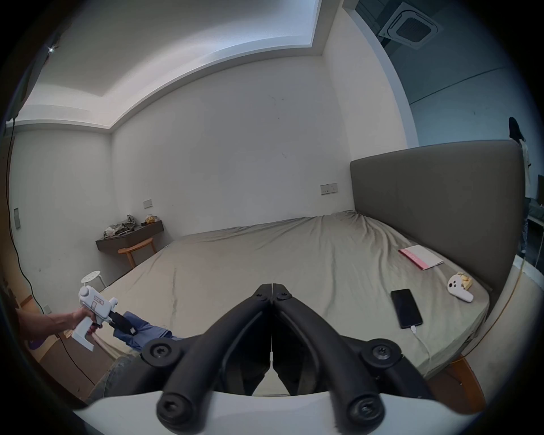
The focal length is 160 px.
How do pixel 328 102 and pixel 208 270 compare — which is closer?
pixel 208 270

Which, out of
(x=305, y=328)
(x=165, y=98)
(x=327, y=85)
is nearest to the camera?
(x=305, y=328)

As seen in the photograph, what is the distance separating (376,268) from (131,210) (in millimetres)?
2793

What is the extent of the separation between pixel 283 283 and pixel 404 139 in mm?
1014

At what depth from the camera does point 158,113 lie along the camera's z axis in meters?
1.435

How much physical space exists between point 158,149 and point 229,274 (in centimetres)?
180.8

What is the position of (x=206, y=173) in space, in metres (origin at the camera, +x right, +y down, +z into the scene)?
(-0.699, -0.472, 1.580)

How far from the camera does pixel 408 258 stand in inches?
21.66

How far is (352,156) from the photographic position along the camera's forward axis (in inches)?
55.33

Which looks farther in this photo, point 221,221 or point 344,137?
point 221,221

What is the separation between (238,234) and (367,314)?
1228 mm

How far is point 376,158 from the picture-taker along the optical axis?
0.925 metres

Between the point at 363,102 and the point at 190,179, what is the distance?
5.973ft

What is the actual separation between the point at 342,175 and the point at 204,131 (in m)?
1.526

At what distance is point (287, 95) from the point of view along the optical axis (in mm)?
1336

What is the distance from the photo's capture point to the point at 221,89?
1.351m

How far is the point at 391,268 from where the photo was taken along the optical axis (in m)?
0.541

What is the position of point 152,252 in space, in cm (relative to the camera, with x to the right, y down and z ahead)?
(-138.7, 39.6, 149.7)

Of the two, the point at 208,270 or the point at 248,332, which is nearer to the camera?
the point at 248,332

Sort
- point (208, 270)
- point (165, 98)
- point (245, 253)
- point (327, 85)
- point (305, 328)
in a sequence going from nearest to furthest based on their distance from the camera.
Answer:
point (305, 328)
point (208, 270)
point (245, 253)
point (327, 85)
point (165, 98)

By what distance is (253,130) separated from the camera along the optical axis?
1.448m

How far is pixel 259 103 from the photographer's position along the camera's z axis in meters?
1.377

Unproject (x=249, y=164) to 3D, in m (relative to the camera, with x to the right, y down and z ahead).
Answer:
(-0.225, -0.534, 1.532)
